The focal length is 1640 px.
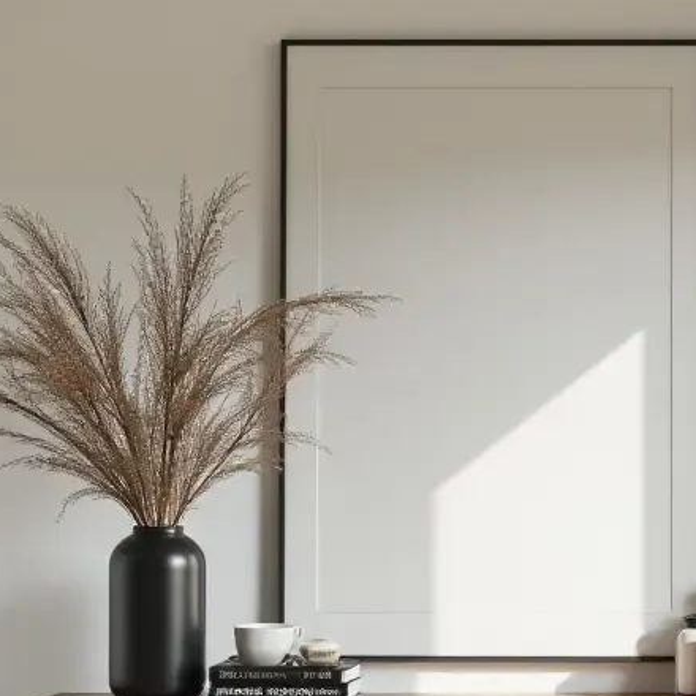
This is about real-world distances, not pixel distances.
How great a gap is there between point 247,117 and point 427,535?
951 mm

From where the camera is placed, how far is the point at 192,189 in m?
3.52

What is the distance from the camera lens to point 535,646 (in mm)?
3348

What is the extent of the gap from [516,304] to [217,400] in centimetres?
65

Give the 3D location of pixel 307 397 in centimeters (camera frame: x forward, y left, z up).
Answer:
(343, 8, -10)

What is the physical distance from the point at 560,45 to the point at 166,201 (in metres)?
0.88

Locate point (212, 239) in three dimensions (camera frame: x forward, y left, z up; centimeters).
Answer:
(337, 27, 21)

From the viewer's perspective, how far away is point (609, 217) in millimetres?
3411

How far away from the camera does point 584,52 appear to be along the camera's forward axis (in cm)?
344

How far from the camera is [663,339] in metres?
3.38

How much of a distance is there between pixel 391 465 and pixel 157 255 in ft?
2.08

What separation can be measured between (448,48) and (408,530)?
1.00 metres

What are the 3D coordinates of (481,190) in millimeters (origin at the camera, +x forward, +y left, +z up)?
(3446, -279, 325)

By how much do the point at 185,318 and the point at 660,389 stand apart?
974mm

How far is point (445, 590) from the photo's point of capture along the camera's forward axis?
133 inches

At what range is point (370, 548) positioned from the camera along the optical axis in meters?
3.39

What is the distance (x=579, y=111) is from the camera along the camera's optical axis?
11.3 feet

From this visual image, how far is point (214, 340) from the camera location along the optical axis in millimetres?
3259
